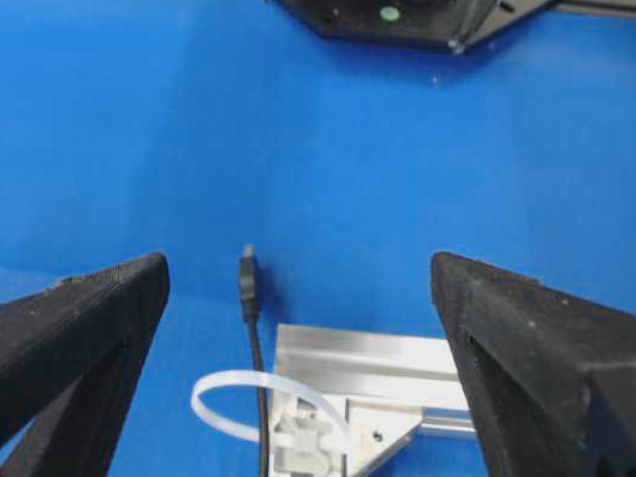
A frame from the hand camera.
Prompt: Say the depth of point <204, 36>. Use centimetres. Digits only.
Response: 43.1

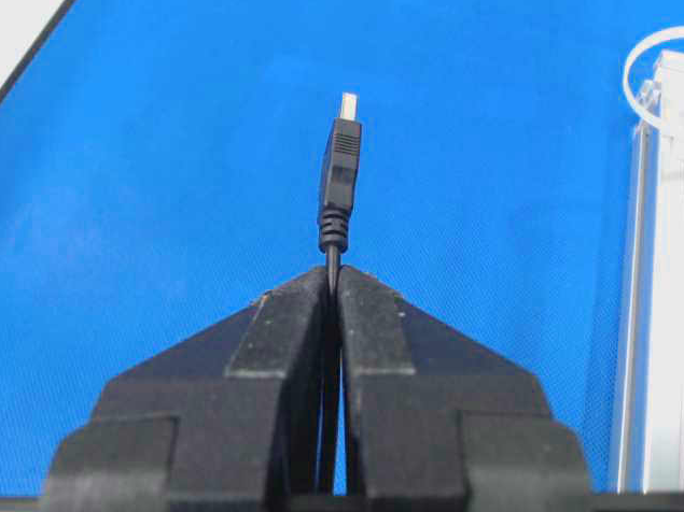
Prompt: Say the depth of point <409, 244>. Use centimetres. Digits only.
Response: 27.0

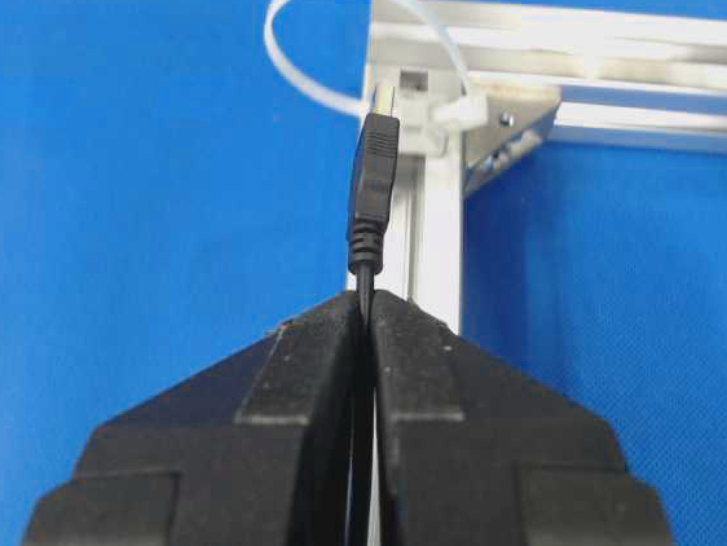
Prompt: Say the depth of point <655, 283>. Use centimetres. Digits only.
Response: 24.2

